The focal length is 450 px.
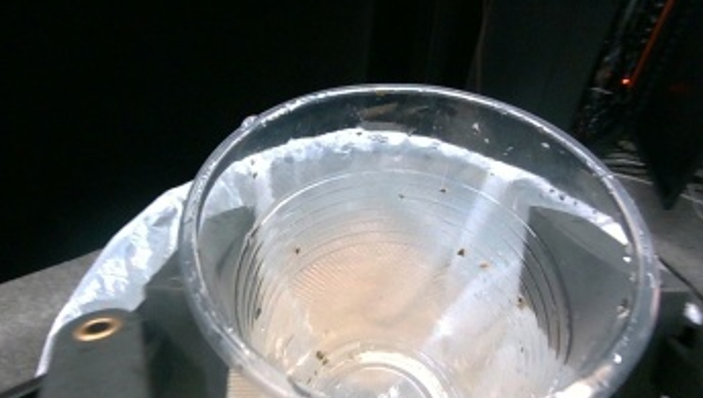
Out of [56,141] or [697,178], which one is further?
[697,178]

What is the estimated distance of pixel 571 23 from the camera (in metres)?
1.31

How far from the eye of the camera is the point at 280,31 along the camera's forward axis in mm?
1230

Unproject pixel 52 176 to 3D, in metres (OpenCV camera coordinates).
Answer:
(-0.726, -0.055, 1.070)

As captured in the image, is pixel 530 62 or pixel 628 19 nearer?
pixel 530 62

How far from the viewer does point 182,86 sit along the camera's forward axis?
3.756ft

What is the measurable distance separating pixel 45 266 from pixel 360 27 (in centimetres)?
113.5

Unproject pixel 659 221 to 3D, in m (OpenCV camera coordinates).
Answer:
(1.084, 0.079, 1.555)

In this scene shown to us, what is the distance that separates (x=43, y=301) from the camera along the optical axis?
1.23 metres

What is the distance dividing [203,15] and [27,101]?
431mm

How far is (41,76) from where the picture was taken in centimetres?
94.4

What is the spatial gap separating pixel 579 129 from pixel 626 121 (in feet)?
0.78

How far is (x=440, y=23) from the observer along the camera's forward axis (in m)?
1.37

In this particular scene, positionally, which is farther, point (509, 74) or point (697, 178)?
point (697, 178)

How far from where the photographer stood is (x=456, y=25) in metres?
1.40

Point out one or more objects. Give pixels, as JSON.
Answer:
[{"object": "clear plastic cup", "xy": [409, 299]}]

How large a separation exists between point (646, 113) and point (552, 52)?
0.63 metres

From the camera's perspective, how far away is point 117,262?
0.590 ft
